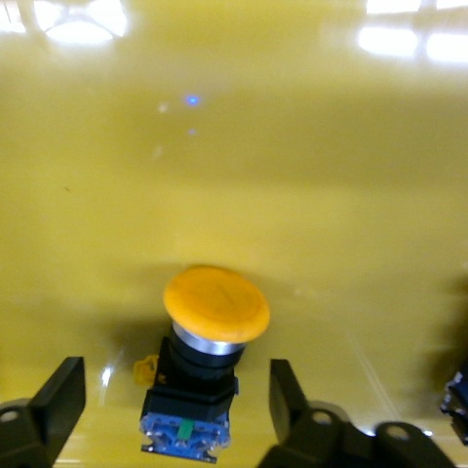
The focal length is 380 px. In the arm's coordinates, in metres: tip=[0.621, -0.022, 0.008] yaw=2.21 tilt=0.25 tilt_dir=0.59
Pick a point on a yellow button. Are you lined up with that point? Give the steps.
Yellow button: pixel (214, 302)
Spot straight below the gripper: (180, 372)
Error right in the picture ≈ 0.015 m
Error up in the picture ≈ 0.044 m
Picture right, in the arm's axes = (cos(yaw), sin(yaw)) = (cos(2.21), sin(2.21)) = (-0.597, 0.803)
Picture up, in the arm's axes = (-sin(yaw), cos(yaw)) = (-0.803, -0.597)
Move = error right · picture right + error up · picture up = 0.015 · (-0.597, 0.803) + 0.044 · (-0.803, -0.597) = (-0.044, -0.014) m
Goal = tip + move = (0.621, -0.022) + (-0.044, -0.014) = (0.577, -0.036) m
Distance to move = √((-0.044)² + (-0.014)²) = 0.046 m
Lined up (within 0.02 m)? 0.046 ≥ 0.02, so no
